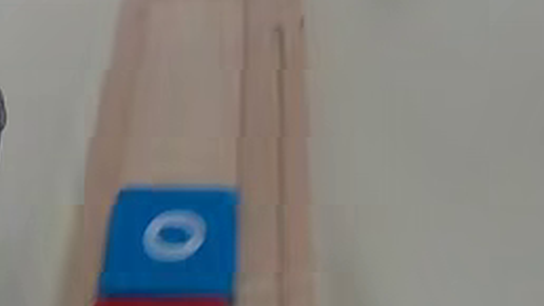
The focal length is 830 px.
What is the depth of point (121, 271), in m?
0.187
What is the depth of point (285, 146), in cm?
21.8
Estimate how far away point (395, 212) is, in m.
0.207
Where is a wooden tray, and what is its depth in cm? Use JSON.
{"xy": [203, 87], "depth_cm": 23.9}
